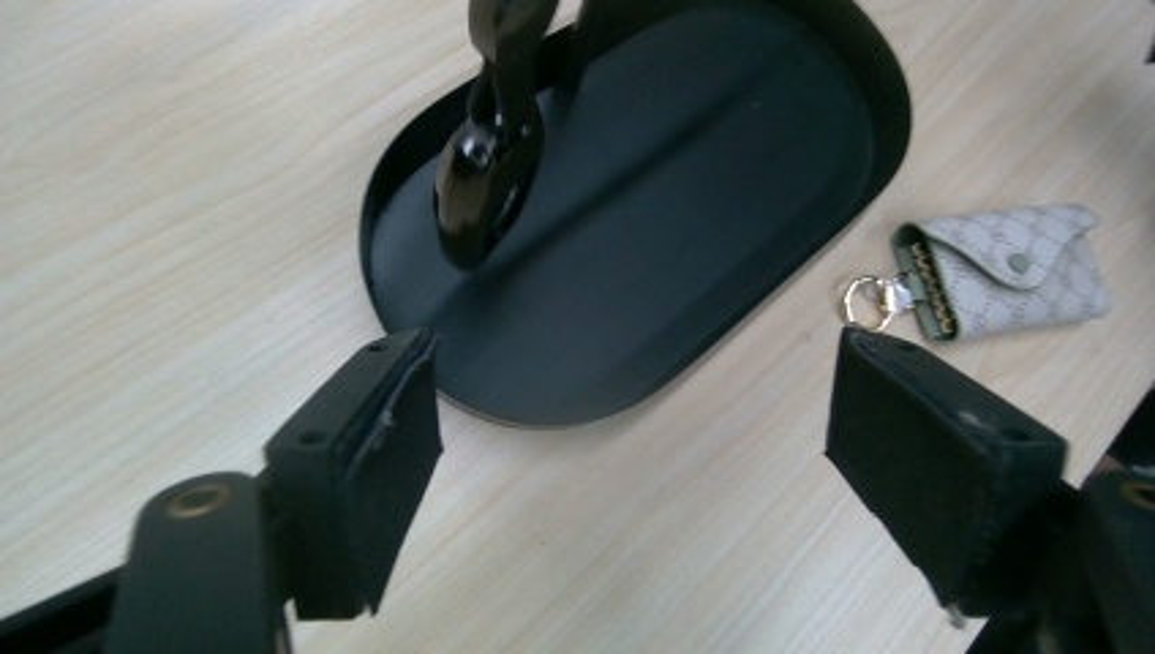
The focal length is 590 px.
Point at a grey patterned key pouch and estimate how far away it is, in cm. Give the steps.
Position in the image: (995, 265)
Edge pixels: (964, 217), (981, 336)
Size in the image = √((981 − 964)² + (336 − 217)²) = 120 px
True size ≈ 6.0 cm
Depth = focal length × true size ÷ size in the image = 590 × 6.0 ÷ 120 = 29.5 cm
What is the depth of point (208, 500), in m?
0.07
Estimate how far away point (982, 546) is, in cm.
6.8
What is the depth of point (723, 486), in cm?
26.3
